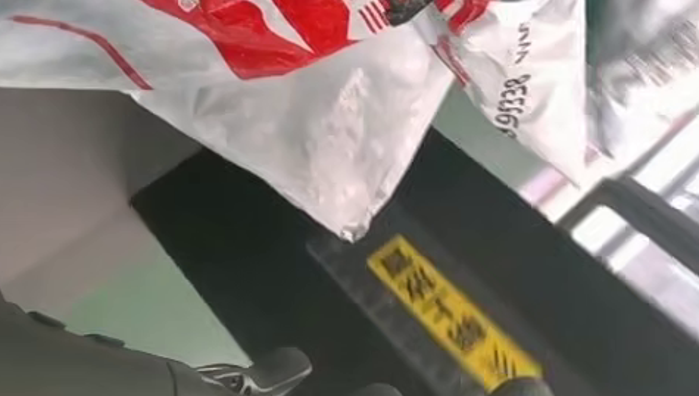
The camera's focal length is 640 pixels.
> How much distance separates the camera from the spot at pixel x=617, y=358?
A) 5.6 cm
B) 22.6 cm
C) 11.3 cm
B)
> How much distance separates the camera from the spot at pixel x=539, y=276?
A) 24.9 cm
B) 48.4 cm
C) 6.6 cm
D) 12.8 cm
A)
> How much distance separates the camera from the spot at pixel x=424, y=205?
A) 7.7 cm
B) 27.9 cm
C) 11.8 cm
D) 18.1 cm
B)
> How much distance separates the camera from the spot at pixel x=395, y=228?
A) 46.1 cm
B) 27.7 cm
B)
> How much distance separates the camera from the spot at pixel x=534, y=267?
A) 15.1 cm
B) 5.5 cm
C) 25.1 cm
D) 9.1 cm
C)
